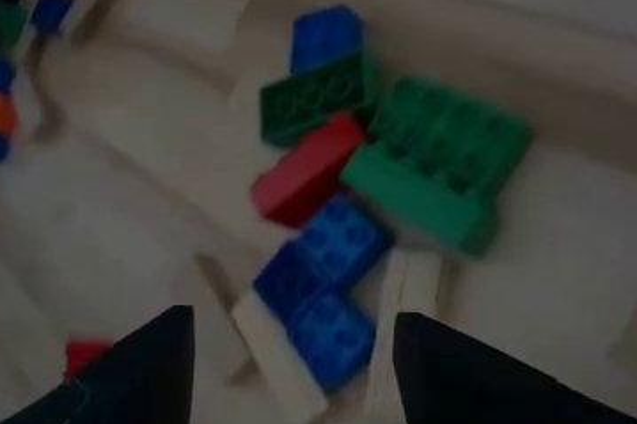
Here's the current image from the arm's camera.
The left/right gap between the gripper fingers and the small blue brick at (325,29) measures 1.2 in right.
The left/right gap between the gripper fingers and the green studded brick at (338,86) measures 1.3 in right.
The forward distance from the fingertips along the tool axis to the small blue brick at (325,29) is 8.8 in.
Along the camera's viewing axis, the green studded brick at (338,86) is 11.4 in out.
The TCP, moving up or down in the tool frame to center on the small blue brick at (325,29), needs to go 1.9 in up.
